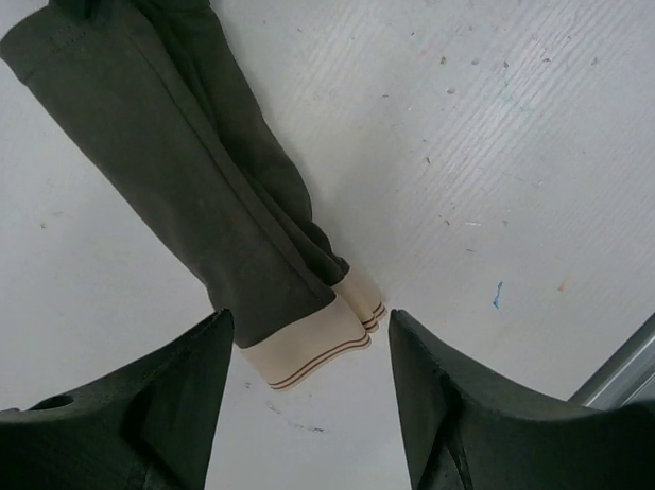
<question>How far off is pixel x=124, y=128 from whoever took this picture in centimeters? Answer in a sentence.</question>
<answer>It's roughly 19.2 centimetres from the lens.</answer>
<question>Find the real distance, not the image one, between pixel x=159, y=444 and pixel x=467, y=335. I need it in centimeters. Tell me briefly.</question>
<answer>Looks like 20.4 centimetres.</answer>
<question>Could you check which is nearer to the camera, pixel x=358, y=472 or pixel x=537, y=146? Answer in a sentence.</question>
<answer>Pixel x=537, y=146 is nearer.</answer>
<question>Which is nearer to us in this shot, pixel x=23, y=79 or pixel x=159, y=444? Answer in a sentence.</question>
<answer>It's pixel x=159, y=444.</answer>
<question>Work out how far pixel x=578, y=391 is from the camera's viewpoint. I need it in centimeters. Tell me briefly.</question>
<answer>Approximately 25.4 centimetres.</answer>
